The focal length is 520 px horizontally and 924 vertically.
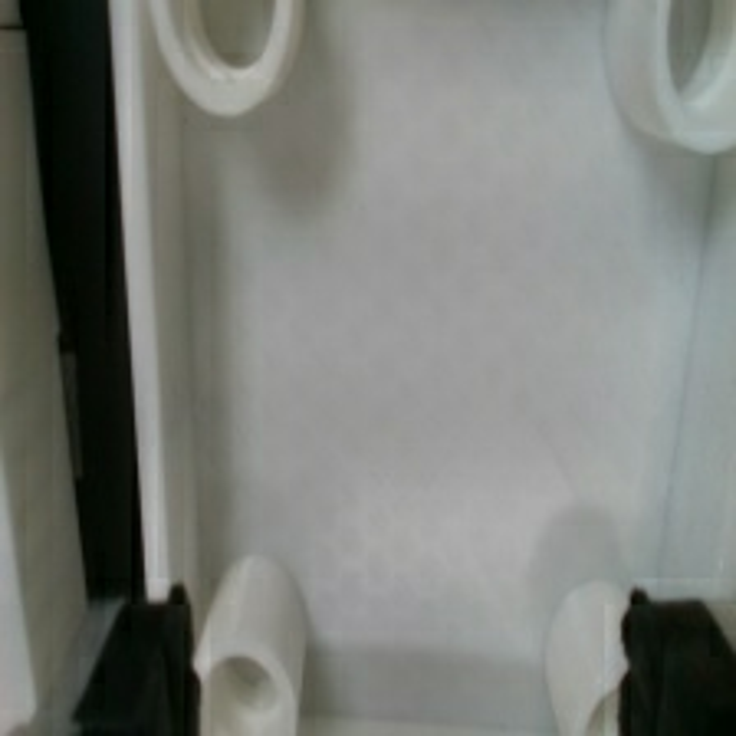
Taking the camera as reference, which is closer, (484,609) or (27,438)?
(27,438)

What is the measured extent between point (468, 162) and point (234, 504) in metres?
0.10

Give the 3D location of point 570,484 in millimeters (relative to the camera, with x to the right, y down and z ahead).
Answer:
(64, 22, 168)

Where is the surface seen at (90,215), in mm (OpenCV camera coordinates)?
(-83, -24, 153)

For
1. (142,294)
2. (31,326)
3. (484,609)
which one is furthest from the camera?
(484,609)

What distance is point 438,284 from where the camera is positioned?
0.511 feet

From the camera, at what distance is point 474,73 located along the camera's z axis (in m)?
0.14

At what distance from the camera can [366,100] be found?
14.6 cm

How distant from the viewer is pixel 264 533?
0.17 m

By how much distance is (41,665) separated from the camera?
15.5 cm

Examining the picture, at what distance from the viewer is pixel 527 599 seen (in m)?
0.18

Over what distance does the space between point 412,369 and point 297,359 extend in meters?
0.04

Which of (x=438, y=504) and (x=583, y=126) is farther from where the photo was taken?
(x=438, y=504)

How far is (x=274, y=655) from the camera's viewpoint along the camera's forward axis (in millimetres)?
152

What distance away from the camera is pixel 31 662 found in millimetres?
152

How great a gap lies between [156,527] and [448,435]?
0.09 meters

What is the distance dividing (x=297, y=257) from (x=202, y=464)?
0.163ft

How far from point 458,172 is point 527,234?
23 mm

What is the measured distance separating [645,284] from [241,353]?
123mm

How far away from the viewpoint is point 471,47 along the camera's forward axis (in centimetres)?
14.3

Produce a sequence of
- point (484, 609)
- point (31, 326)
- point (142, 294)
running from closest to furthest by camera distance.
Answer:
point (142, 294) → point (31, 326) → point (484, 609)

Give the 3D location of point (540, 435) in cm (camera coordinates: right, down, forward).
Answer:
(5.3, 1.3, 16.5)

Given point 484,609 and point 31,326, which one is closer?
point 31,326
